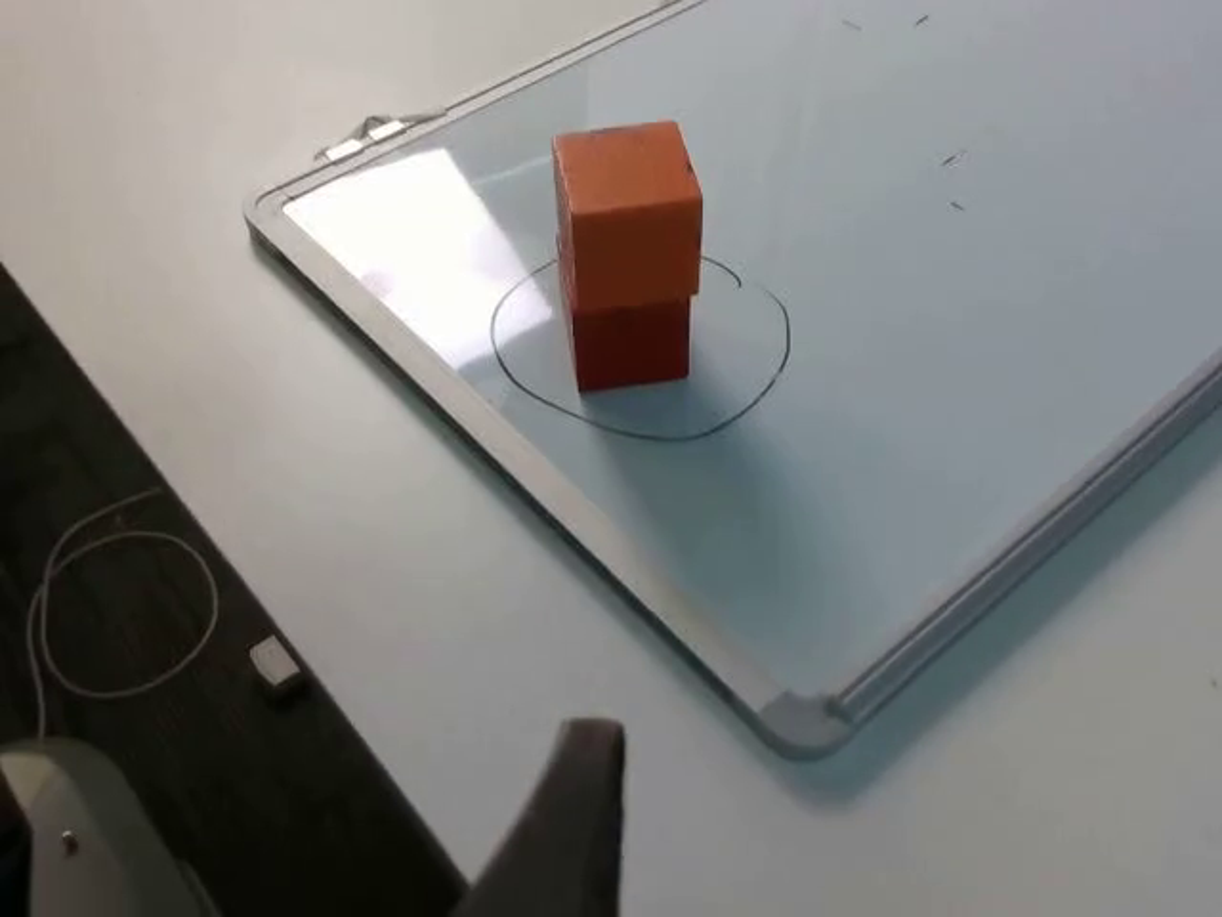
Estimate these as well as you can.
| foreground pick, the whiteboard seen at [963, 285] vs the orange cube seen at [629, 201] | the orange cube |
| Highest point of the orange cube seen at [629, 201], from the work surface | 11.2 cm |
